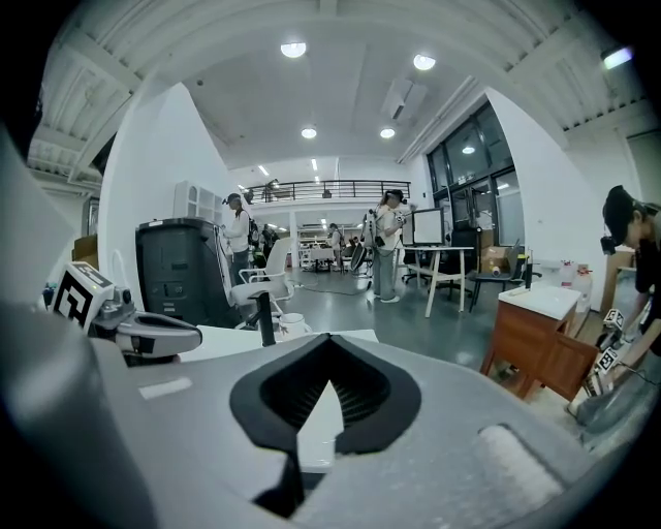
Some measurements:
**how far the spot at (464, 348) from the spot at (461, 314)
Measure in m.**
0.632 m

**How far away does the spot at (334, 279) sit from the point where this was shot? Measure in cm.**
351.8 cm

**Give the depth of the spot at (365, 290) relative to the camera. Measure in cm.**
254.5 cm

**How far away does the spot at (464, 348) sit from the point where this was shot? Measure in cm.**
85.7 cm

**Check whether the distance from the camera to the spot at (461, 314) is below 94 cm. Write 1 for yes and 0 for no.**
0

